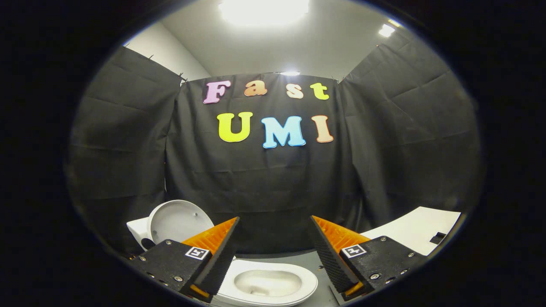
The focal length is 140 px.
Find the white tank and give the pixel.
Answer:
[138, 229]

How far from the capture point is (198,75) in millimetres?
2407

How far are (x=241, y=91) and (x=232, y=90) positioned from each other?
10.8 centimetres

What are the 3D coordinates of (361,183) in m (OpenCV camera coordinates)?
(0.724, 0.276, 0.968)

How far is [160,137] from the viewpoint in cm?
98.4

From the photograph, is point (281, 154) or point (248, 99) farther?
point (248, 99)

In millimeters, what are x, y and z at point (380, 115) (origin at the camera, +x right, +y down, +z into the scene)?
(866, -370, 869)

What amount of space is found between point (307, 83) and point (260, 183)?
1422mm

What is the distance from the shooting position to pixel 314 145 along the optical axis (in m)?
1.24

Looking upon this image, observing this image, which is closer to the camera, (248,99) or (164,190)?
(164,190)

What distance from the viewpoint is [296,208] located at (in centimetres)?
105.8

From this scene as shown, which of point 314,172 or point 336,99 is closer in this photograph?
point 314,172

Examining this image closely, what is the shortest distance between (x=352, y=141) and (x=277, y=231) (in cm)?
113.0

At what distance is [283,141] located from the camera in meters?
1.22

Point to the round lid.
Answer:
[178,221]

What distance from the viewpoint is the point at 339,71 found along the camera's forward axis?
233.8cm

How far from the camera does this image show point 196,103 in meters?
1.25

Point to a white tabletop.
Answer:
(417, 234)

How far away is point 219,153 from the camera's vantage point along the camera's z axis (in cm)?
112.7

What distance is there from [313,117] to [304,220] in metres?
1.10
